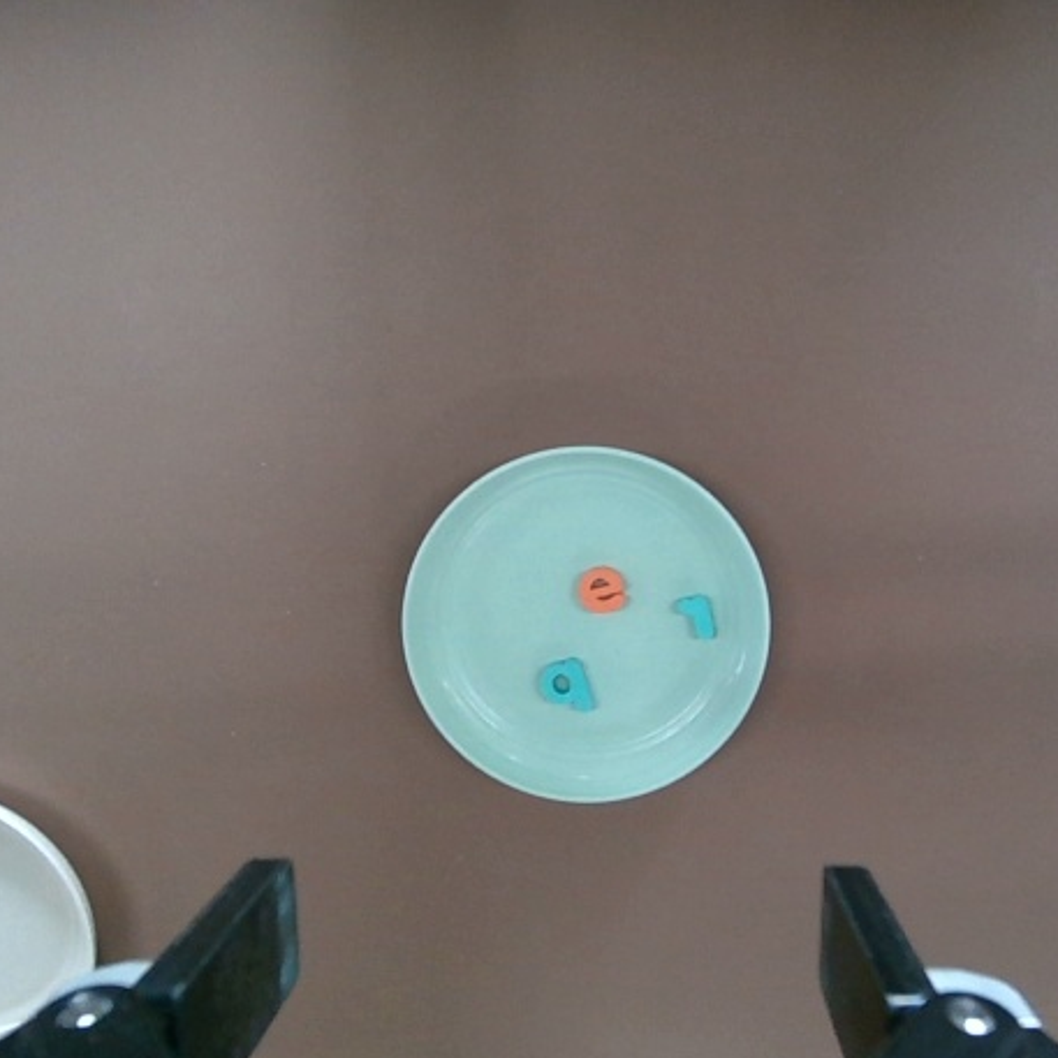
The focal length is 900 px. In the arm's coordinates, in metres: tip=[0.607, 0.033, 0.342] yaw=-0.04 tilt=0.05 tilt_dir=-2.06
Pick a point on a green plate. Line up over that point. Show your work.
Green plate: at (577, 704)
Going straight down, the gripper lands at: (613, 570)
Offset right in the picture ≈ -0.022 m
Offset up in the picture ≈ -0.079 m
Picture right, in the arm's axes = (cos(yaw), sin(yaw)) = (cos(-0.04), sin(-0.04)) = (0.999, -0.040)
Picture up, in the arm's axes = (-sin(yaw), cos(yaw)) = (0.040, 0.999)
Move = offset right × picture right + offset up × picture up = -0.022 × (0.999, -0.040) + (-0.079) × (0.040, 0.999) = (-0.025, -0.078) m
Target = tip + move = (0.607, 0.033) + (-0.025, -0.078) = (0.582, -0.045) m
Distance to move = √((-0.025)² + (-0.078)²) = 0.082 m
Lined up to begin with (within 0.02 m)? 0.082 ≥ 0.02, so no
